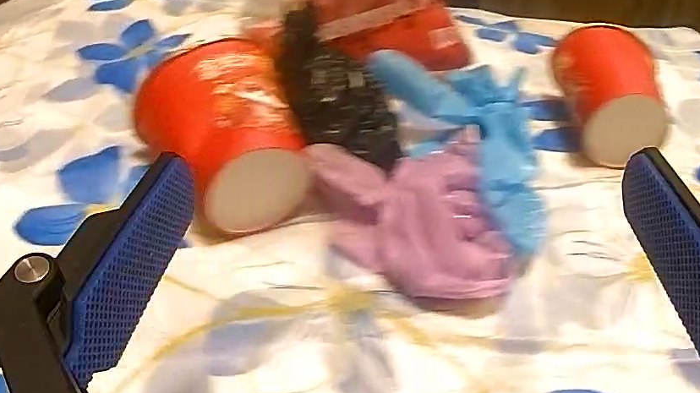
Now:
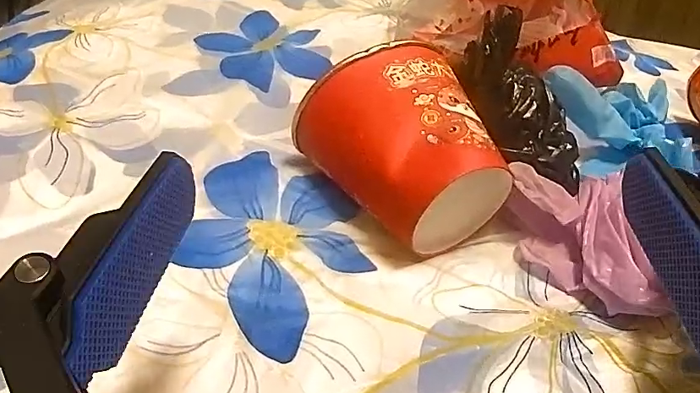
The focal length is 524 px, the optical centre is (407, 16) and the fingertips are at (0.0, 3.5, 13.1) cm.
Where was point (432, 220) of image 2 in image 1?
[224, 199]
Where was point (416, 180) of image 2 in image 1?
[206, 163]
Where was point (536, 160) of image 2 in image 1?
[346, 141]
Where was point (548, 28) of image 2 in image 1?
[392, 14]
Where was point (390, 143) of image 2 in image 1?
[188, 130]
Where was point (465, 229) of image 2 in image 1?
[275, 209]
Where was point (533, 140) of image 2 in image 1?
[340, 123]
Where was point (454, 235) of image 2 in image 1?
[264, 215]
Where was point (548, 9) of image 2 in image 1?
out of view
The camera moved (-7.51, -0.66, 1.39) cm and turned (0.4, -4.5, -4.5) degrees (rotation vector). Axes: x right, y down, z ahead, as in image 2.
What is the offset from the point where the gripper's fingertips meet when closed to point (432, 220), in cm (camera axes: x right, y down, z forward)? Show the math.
Same point in image 1: (224, 199)
Lens distortion: too large to triangulate
Depth by eye: about 18.9 cm
Right of the camera: about 1.0 cm
Down from the camera: about 7.8 cm
From the fingertips = (right, down, depth) - fingertips = (1.0, 7.8, 18.9) - (0.0, 3.5, 13.1) = (1.0, 4.3, 5.8) cm
Between the fingers? no
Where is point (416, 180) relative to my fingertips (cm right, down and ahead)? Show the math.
Same point in image 1: (206, 163)
Lens distortion: too large to triangulate
Depth by eye: about 19.0 cm
Right of the camera: about 0.3 cm
Down from the camera: about 6.2 cm
From the fingertips = (right, down, depth) - fingertips = (0.3, 6.2, 19.0) - (0.0, 3.5, 13.1) = (0.3, 2.7, 5.9) cm
Between the fingers? no
